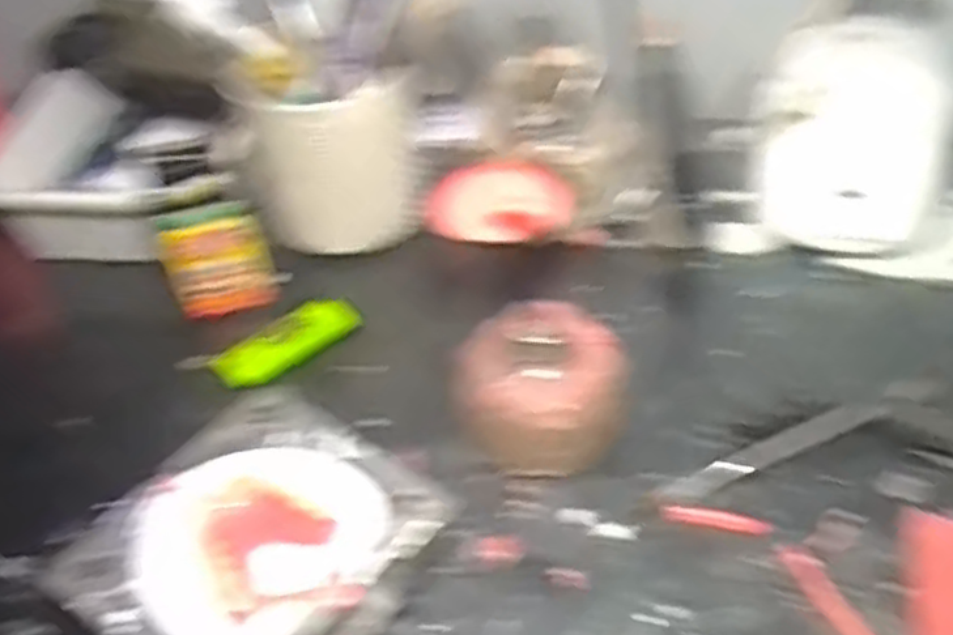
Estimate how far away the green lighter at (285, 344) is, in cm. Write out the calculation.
Opposite edges: (221, 382), (352, 305)
True size ≈ 8.3 cm
Apparent size = √((352 - 221)² + (382 - 305)²) = 152 px
Focal length ≈ 990 px
Depth = focal length × true size / apparent size = 990 × 8.3 / 152 = 54.1 cm
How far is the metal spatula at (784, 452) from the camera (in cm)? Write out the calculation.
Opposite edges: (657, 504), (879, 402)
True size ≈ 11.8 cm
Apparent size = √((879 - 657)² + (504 - 402)²) = 244 px
Depth = focal length × true size / apparent size = 990 × 11.8 / 244 = 47.9 cm
